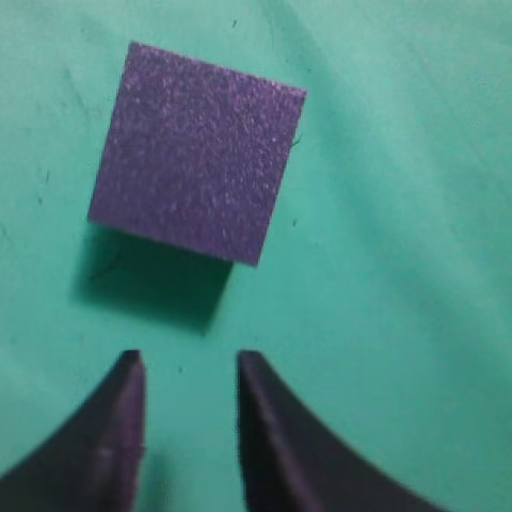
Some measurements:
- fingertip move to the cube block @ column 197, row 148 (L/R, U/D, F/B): right 0.2 inches / up 1.2 inches / forward 2.3 inches
